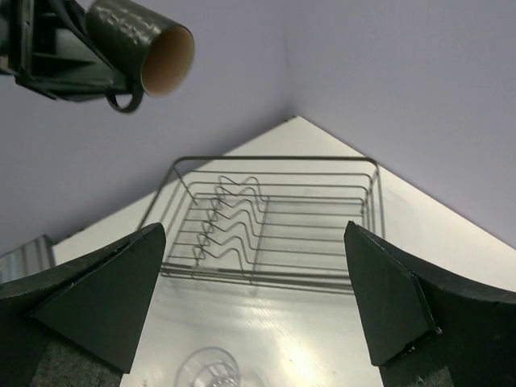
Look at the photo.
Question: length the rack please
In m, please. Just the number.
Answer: 0.516

